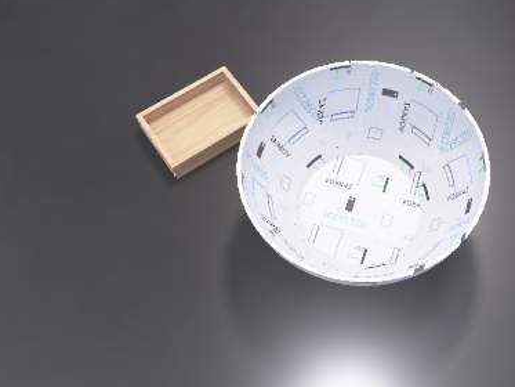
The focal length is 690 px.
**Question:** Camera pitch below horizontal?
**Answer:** 62 deg

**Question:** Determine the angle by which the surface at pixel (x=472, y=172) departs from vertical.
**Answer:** 20 deg

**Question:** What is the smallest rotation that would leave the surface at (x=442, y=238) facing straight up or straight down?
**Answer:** 61 deg

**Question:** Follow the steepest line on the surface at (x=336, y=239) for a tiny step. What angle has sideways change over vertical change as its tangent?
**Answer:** 90 deg

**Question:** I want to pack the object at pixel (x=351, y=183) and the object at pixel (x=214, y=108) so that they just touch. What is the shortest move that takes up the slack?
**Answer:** 0.04 m

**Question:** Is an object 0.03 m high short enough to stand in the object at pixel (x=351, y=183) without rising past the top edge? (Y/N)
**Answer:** Y

